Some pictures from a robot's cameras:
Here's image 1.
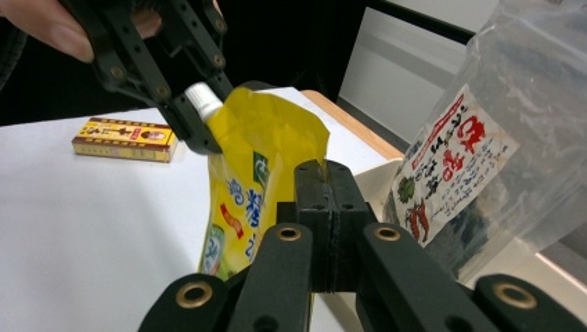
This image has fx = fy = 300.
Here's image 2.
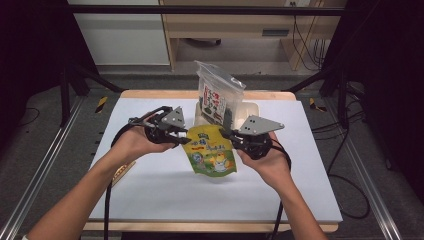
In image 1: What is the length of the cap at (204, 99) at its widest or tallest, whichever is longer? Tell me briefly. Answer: Best guess, 2.1 centimetres.
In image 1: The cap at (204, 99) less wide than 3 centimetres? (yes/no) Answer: Yes
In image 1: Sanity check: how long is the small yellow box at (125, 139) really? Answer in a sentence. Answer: That's around 12.5 centimetres.
